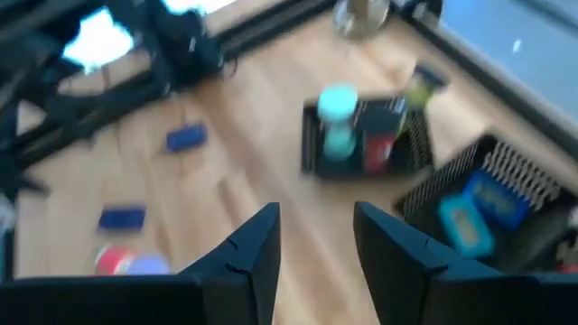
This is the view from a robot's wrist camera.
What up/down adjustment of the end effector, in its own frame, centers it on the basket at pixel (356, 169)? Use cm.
It's 8.7 centimetres down in the gripper's frame.

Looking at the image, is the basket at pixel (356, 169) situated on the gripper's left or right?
Right, as far as I can tell.

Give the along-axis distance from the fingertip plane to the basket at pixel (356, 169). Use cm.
25.6 centimetres forward.

